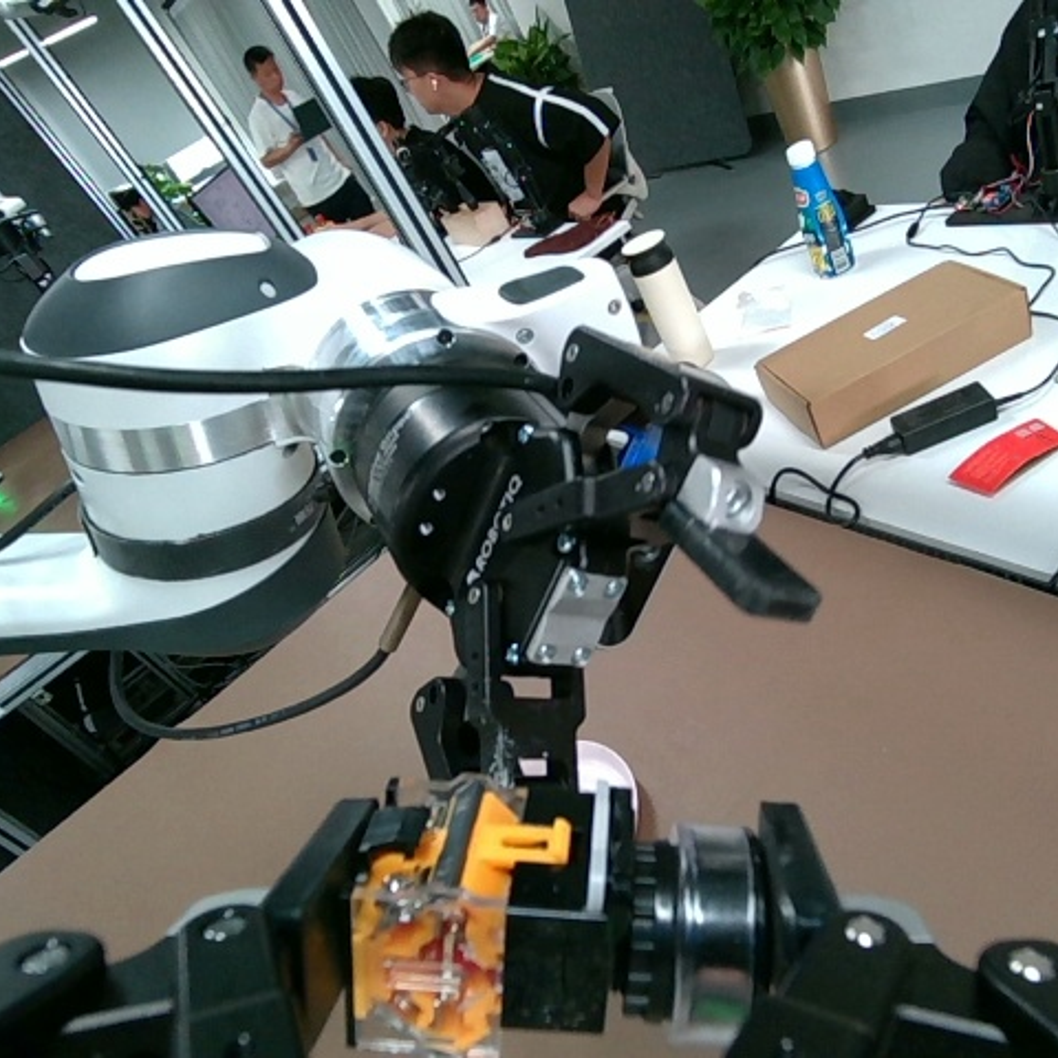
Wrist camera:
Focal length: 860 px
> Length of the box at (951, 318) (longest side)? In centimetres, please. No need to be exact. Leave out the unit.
31
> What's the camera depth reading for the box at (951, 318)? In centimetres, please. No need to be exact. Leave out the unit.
103
